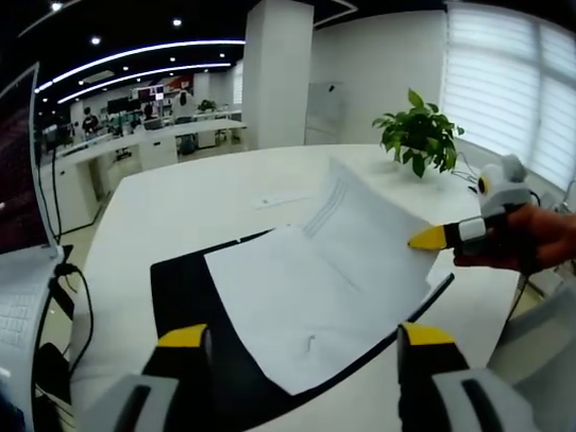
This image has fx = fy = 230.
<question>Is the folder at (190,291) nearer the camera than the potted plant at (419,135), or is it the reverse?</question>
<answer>The folder.</answer>
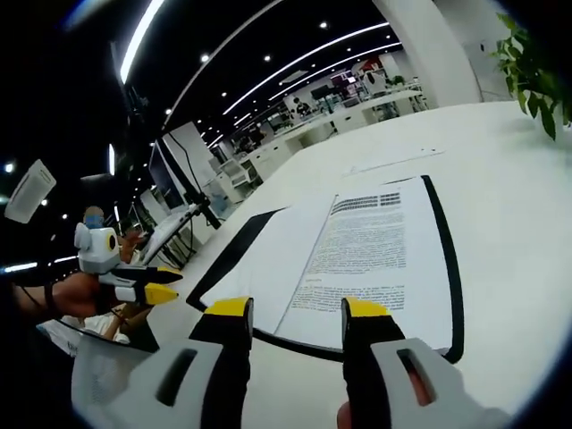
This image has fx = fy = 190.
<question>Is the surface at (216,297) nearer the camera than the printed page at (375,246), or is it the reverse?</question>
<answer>The printed page at (375,246).</answer>
